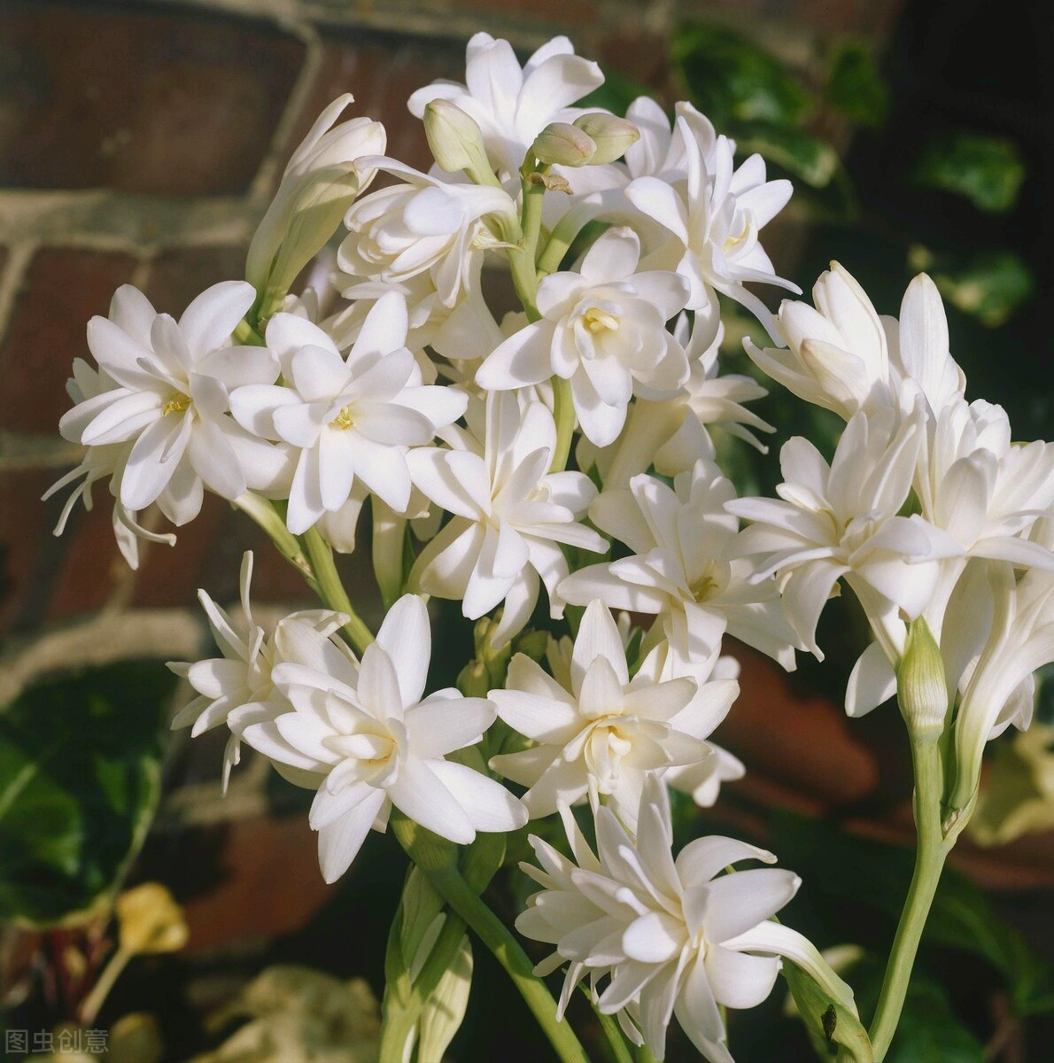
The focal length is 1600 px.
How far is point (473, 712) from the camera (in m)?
0.27
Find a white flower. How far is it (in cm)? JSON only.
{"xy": [383, 740], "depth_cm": 27.8}
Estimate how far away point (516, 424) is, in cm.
28.6
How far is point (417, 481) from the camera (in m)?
0.28
